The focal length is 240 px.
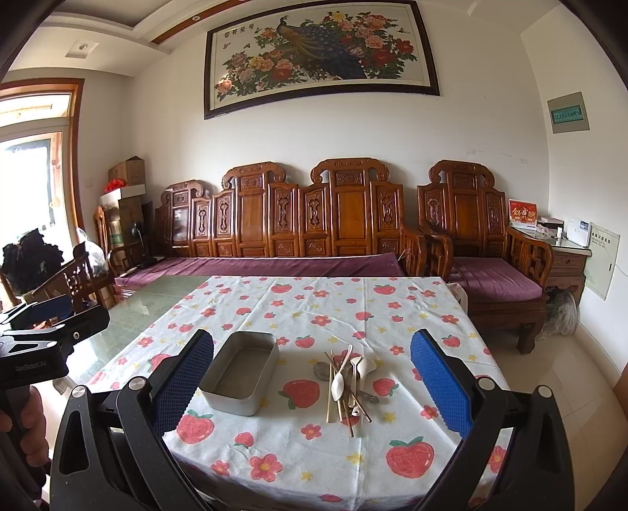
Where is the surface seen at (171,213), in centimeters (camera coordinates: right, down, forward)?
(-126.4, -46.1, 186.6)

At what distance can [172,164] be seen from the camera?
70.29 inches

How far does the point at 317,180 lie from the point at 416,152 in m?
0.723

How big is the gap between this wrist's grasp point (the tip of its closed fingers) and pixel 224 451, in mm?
361

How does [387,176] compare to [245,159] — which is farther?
[245,159]

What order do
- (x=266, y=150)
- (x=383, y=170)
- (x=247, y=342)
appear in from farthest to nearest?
(x=266, y=150) → (x=383, y=170) → (x=247, y=342)

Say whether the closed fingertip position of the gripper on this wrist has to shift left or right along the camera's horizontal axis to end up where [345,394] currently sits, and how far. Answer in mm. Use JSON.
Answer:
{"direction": "right", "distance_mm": 64}

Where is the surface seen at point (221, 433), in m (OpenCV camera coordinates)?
(-0.166, 0.304, 0.338)

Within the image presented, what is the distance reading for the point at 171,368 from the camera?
0.078m

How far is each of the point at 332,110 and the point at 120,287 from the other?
2047 mm

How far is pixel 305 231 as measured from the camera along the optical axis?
5.359 ft

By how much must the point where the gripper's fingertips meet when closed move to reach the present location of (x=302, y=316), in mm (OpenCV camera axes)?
(-33, 118, 592)

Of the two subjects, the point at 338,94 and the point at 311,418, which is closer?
the point at 311,418

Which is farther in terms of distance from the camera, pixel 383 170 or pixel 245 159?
pixel 245 159

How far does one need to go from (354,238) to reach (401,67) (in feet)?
4.340

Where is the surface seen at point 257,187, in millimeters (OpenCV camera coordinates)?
(-403, -566, 1667)

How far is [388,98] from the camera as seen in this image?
4.345 feet

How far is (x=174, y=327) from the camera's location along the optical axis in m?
0.674

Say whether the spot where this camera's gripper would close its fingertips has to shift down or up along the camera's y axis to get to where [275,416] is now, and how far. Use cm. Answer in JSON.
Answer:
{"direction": "down", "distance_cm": 24.4}

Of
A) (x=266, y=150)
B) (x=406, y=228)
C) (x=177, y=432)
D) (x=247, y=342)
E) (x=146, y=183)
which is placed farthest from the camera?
(x=146, y=183)

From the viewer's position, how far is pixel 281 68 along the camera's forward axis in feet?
4.440

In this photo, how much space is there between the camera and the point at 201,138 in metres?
1.666

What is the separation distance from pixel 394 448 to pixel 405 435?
0.107 feet

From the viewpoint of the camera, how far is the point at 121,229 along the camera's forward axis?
161.5cm

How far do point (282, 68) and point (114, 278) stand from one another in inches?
82.55

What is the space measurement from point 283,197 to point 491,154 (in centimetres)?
159.0

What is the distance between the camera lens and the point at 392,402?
15.39 inches
